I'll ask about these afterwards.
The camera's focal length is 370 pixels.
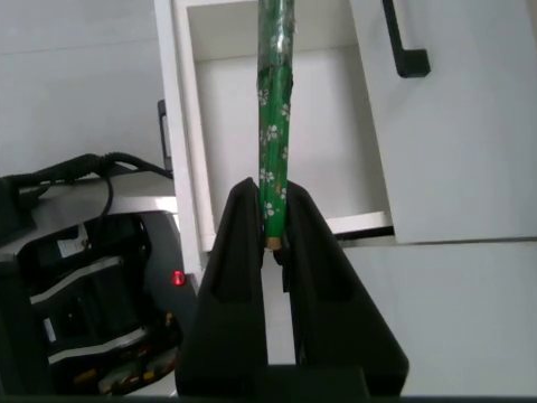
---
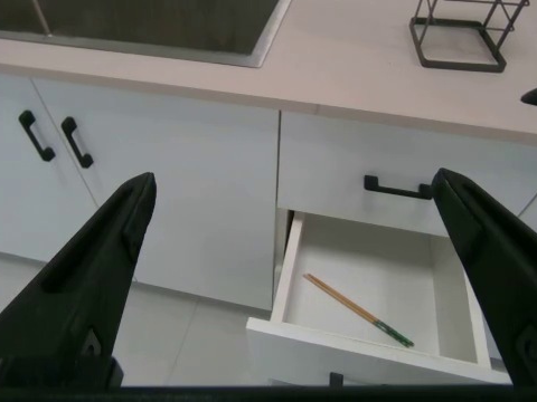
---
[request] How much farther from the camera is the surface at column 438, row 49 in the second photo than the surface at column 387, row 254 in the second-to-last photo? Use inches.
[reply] 6.0
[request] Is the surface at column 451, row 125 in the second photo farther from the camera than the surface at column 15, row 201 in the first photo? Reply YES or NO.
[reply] NO
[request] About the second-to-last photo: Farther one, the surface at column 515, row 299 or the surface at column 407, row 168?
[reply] surface at column 407, row 168
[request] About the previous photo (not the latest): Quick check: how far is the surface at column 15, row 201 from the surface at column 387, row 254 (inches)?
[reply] 24.8
